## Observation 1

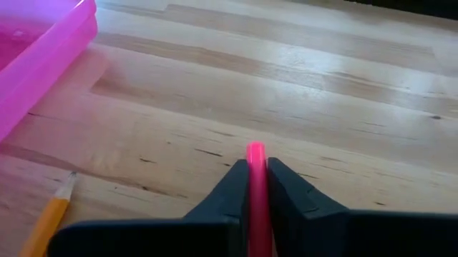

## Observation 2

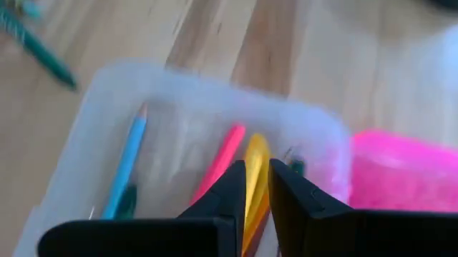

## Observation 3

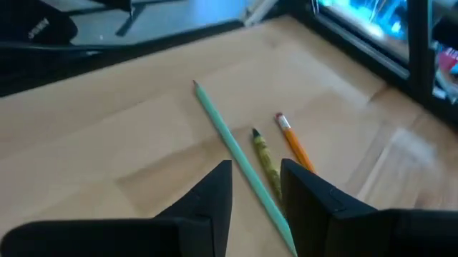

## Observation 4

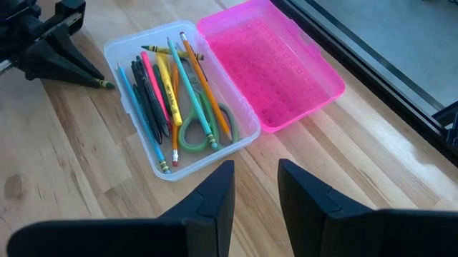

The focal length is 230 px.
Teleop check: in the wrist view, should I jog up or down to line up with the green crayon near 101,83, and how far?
0.5 cm up
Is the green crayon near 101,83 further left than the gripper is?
yes
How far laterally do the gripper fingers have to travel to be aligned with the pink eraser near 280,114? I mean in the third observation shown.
3.6 cm right
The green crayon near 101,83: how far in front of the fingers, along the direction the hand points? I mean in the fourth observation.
22.0 cm
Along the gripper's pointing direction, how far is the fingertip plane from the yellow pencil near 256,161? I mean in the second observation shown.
2.4 cm
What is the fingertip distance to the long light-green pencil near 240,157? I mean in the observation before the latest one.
7.3 cm
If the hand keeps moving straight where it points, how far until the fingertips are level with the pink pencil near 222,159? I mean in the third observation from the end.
2.4 cm
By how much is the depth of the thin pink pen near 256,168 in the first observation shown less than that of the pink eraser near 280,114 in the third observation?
12.8 cm
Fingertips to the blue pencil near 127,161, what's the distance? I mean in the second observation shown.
7.1 cm
